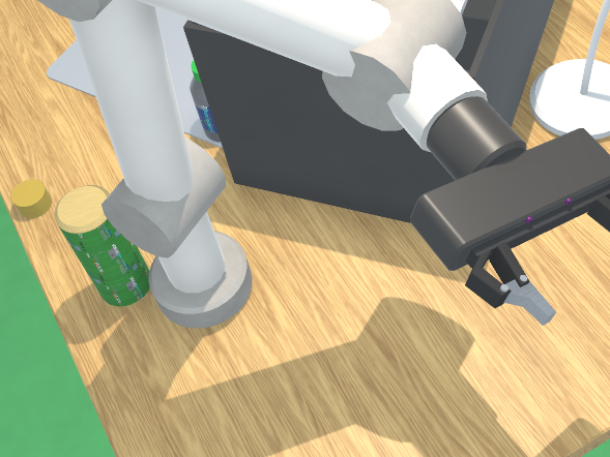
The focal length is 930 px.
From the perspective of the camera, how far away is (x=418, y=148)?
82.2cm

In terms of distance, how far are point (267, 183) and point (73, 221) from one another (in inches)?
8.84

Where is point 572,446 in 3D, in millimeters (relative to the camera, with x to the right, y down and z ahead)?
(223, 182, 769)

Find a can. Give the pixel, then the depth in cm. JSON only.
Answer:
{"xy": [102, 247], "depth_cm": 83.2}

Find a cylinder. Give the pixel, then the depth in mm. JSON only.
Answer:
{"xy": [31, 199], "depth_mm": 986}

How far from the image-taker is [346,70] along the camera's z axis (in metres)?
0.625

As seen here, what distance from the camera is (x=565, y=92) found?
0.973 meters

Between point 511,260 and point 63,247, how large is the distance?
1.853 ft

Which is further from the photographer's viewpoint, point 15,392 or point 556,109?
point 15,392

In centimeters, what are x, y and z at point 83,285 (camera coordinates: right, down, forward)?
(-22.3, 5.8, 93.7)

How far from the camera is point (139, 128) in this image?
2.207ft

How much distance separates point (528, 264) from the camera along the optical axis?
878mm

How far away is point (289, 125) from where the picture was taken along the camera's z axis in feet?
2.841

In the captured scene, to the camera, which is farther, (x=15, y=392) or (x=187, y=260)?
(x=15, y=392)

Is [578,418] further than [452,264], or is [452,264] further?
[578,418]

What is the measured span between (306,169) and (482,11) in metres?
0.330

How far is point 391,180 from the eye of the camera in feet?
2.872

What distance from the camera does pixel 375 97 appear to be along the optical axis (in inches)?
24.99

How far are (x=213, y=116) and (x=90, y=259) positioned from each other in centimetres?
18.2
